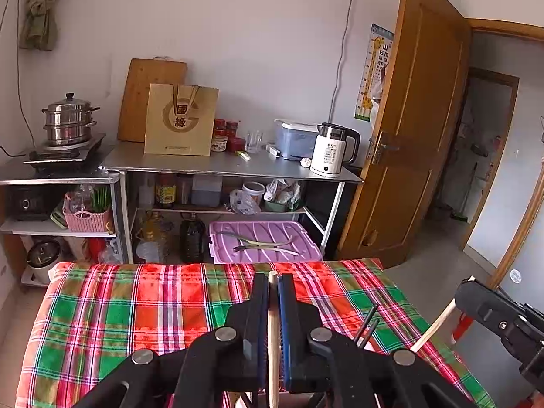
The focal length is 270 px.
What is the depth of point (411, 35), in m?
1.009
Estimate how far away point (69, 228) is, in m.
0.922
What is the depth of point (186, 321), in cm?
41.1
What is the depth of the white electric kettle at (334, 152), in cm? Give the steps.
True span ≈ 24.3 cm
Edges: (330, 177), (340, 126)
Span in pixels = √((340 - 330)² + (177 - 126)²) = 52 px
Distance from the camera = focal length · true span / span in pixels = 270 · 24.3 / 52 = 126.2 cm
